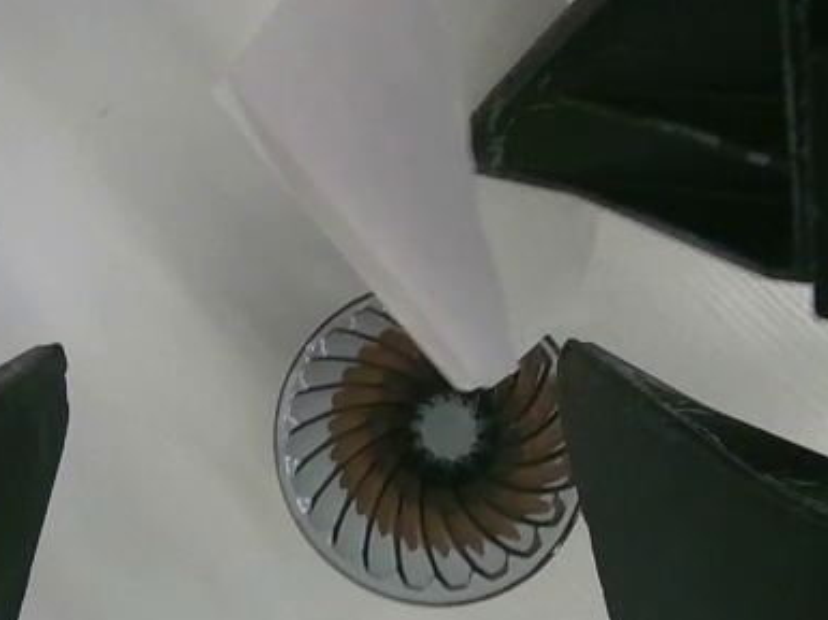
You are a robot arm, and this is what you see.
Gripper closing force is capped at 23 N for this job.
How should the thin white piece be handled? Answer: Gently, without crumpling it
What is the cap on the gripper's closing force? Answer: 23 N
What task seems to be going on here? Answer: A white paper filter seems to be going into a round, ribbed coffee dripper.
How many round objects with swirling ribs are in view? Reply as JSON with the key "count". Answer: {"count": 1}
In 3D, how far are the fingertips from the dripper seen at (433, 451)? Answer: 22.8 cm
